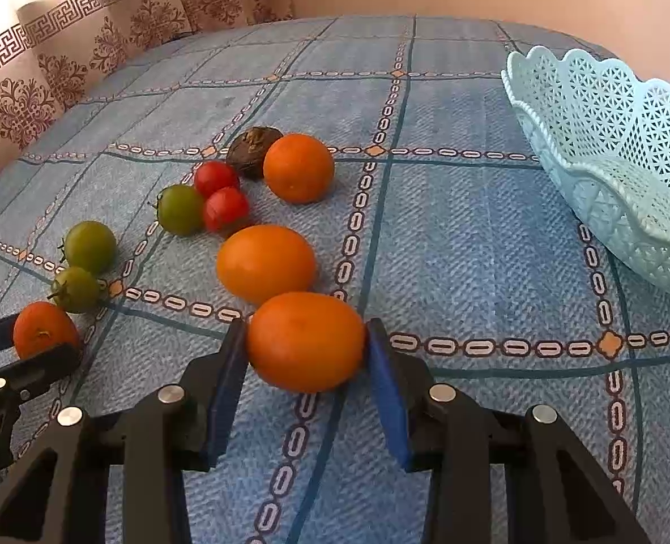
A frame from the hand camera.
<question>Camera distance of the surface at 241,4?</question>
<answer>667 millimetres</answer>
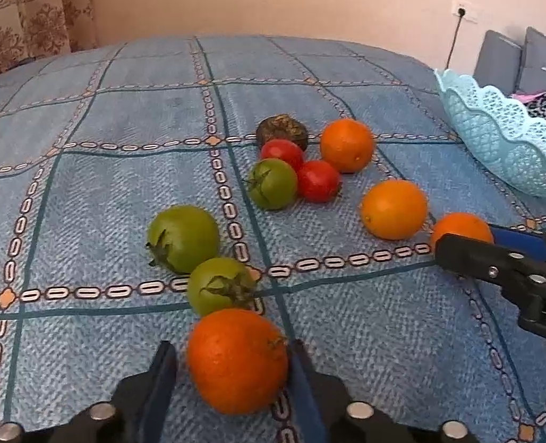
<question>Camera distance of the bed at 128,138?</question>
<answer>232 millimetres</answer>
